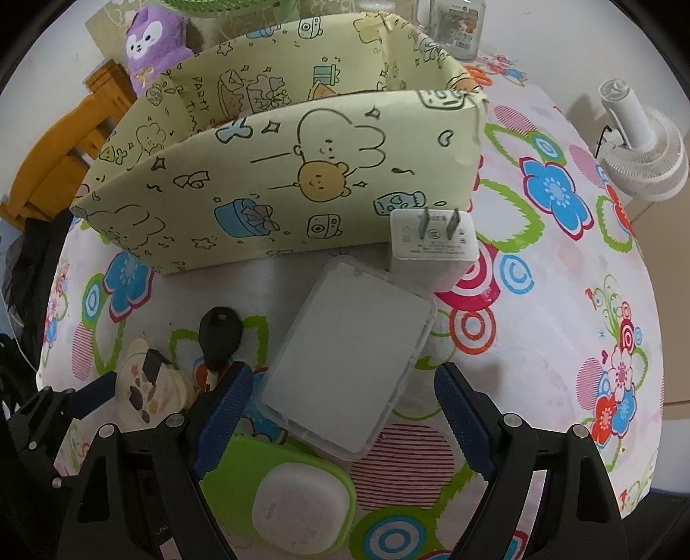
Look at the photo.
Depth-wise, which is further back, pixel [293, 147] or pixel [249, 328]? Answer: Pixel [249, 328].
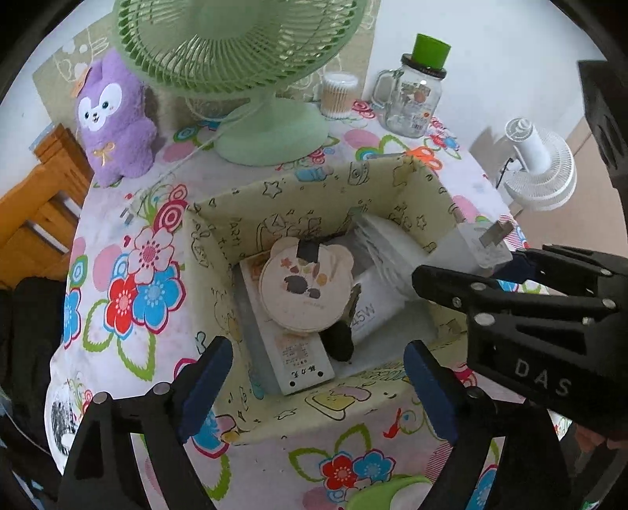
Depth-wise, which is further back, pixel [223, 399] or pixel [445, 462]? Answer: Pixel [445, 462].
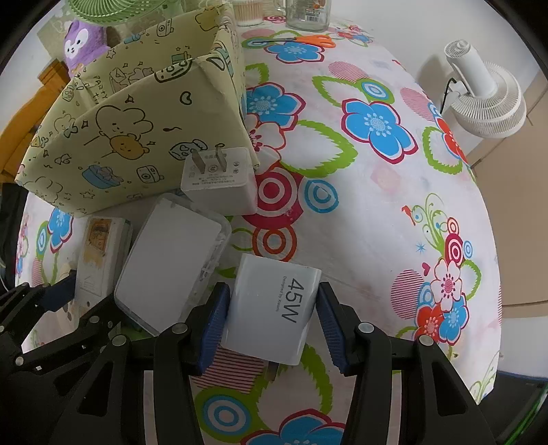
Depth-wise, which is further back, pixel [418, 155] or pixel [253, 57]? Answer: Pixel [253, 57].
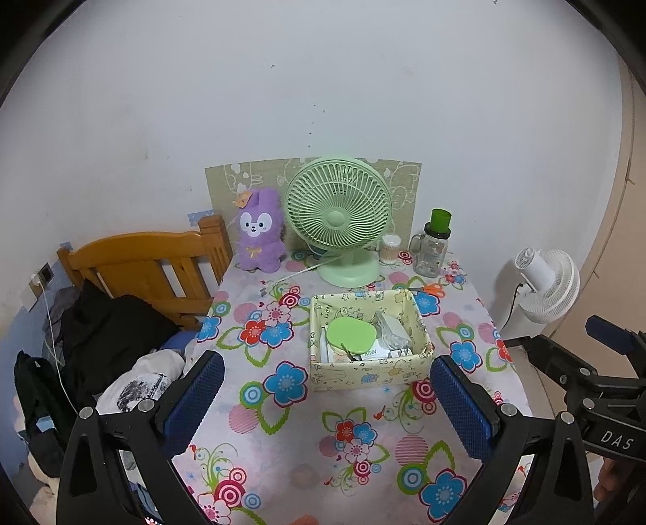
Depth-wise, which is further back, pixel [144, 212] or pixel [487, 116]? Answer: Pixel [144, 212].
